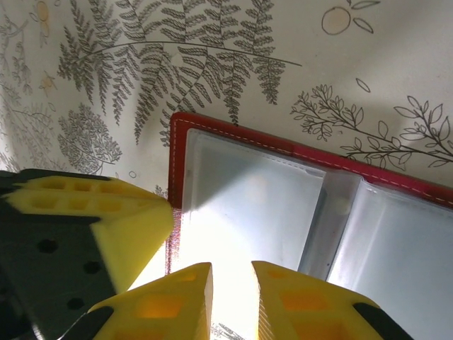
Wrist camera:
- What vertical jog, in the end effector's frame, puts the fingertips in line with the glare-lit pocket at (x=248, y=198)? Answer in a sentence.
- To bring the jaws onto the glare-lit pocket at (x=248, y=198) vertically in the wrist view, the gripper should travel 1.0 cm up.
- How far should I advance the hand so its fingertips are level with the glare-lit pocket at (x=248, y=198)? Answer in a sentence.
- The fingertips would draw level with the glare-lit pocket at (x=248, y=198) after a forward move of 3.4 cm.
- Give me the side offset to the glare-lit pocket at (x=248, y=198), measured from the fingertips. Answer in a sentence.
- Lining my fingers up with the glare-lit pocket at (x=248, y=198) takes a sideways move of 0.7 cm right.
